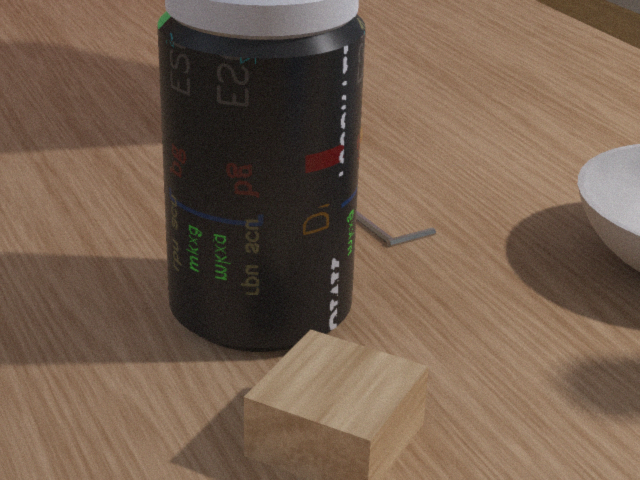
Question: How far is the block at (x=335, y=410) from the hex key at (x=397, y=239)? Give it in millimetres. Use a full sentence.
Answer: distance from the block at (x=335, y=410) to the hex key at (x=397, y=239) is roughly 170 mm

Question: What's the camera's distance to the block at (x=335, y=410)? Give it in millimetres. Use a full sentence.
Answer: Along the camera's viewing axis, the block at (x=335, y=410) is 388 mm out.

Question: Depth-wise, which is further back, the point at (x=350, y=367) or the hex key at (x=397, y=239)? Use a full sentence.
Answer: Given the point at (x=350, y=367) and the hex key at (x=397, y=239), the farther one from the lens is the hex key at (x=397, y=239).

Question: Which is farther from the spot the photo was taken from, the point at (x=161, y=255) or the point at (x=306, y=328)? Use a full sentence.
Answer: Out of the point at (x=161, y=255) and the point at (x=306, y=328), the one further from the camera is the point at (x=161, y=255).

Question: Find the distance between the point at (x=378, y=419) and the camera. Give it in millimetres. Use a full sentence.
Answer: The point at (x=378, y=419) appears at a camera distance of 384 mm.

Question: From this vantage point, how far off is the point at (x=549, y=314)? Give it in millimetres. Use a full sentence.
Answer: Measured from the camera, the point at (x=549, y=314) is 495 mm away.

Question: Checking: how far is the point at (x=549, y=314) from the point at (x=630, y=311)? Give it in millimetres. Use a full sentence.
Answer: The actual distance between the point at (x=549, y=314) and the point at (x=630, y=311) is close to 37 mm.

